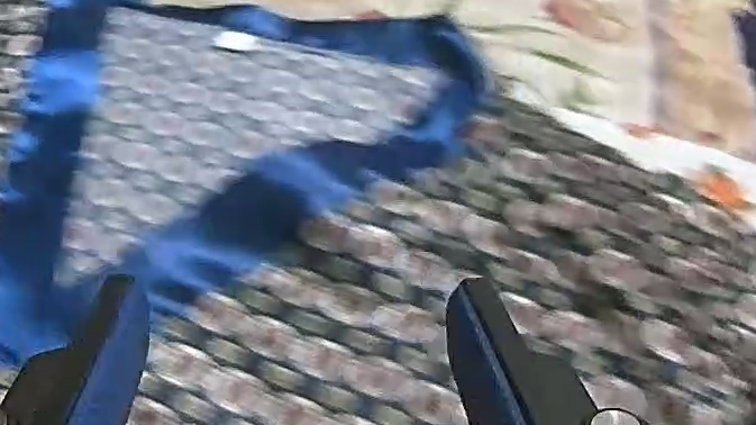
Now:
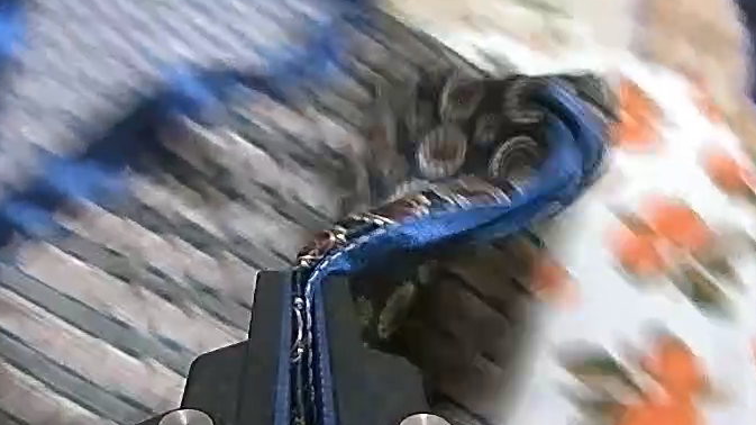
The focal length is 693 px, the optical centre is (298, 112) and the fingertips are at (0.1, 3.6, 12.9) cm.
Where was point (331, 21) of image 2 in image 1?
[436, 92]
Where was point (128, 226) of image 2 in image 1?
[264, 322]
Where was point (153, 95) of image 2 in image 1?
[259, 166]
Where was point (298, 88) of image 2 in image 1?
[420, 170]
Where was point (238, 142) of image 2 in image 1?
[378, 234]
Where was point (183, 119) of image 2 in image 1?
[303, 200]
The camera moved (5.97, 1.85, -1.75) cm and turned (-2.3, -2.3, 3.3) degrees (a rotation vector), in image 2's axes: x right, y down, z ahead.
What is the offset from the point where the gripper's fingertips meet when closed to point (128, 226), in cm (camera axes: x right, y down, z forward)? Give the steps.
In image 1: (264, 322)
Lens distortion: small
With the camera's turn undone = (264, 322) rotated by (2.3, 2.3, -3.3) degrees = (303, 293)
Disparity in x = 303 - 128 = 175 px
Pixels from centre = 303 - 298 = 5 px
Depth = (focal length * move right - pixels from centre * move ahead) / disparity = (693 * 5.97 - 5 * (-1.75)) / 175 = (4137.21 - (-8.75)) / 175 = 4145.96 / 175 = 23.7 cm
Right of the camera: about -6.0 cm
Down from the camera: about 4.0 cm
From the fingertips = (right, down, depth) - fingertips = (-6.0, 4.0, 23.7) - (0.1, 3.6, 12.9) = (-6.1, 0.4, 10.8) cm
If I closed now, would that point be between the fingertips? no
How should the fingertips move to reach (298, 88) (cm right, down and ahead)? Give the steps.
In image 1: (420, 170)
Lens distortion: small
With the camera's turn undone = (420, 170) rotated by (2.3, 2.3, -3.3) degrees = (451, 134)
Disparity in x = 451 - 298 = 153 px
Pixels from centre = 451 - 298 = 153 px
Depth = (focal length * move right - pixels from centre * move ahead) / disparity = (693 * 5.97 - 153 * (-1.75)) / 153 = (4137.21 - (-267.75)) / 153 = 4404.96 / 153 = 28.8 cm
Right of the camera = (x - centre x) * depth / focal length = (298 - 298) * 28.8 / 693 = 0.0 cm
Down from the camera = (y - centre y) * depth / focal length = (88 - 112) * 28.8 / 693 = -1.0 cm
From the fingertips = (right, down, depth) - fingertips = (0.0, -1.0, 28.8) - (0.1, 3.6, 12.9) = (-0.1, -4.6, 15.9) cm
If I closed now, would that point be between the fingertips? no
